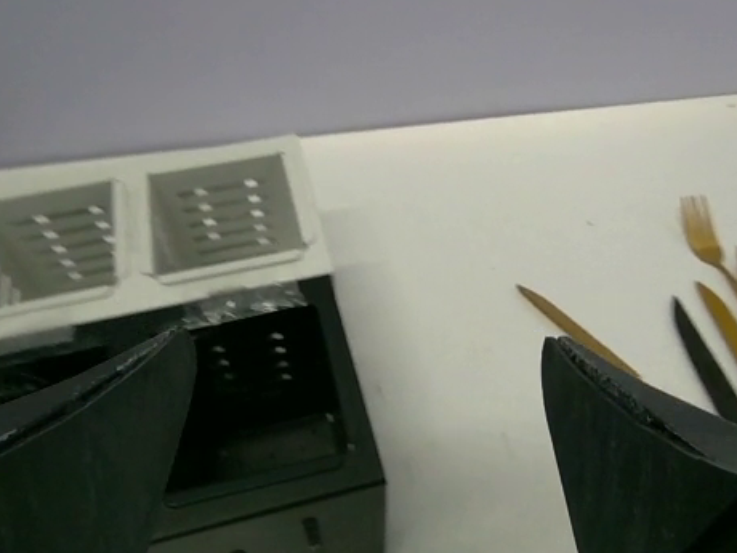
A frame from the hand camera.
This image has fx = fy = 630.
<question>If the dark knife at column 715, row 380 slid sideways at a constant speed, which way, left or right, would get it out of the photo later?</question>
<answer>Left.</answer>
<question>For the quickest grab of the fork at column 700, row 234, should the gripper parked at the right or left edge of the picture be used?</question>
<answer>Right.</answer>
